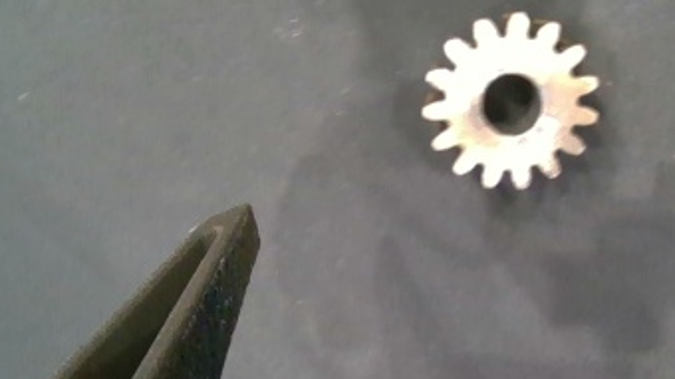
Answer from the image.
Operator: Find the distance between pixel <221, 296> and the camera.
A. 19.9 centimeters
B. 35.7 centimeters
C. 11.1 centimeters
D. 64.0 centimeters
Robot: C
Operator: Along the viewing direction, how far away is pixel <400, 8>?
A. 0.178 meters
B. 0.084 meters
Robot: A
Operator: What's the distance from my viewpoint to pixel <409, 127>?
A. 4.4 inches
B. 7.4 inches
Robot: B
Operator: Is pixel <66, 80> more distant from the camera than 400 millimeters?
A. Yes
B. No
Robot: B
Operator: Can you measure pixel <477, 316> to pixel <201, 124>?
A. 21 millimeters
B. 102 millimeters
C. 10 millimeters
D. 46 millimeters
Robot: B
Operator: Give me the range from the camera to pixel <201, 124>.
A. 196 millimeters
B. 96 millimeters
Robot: A
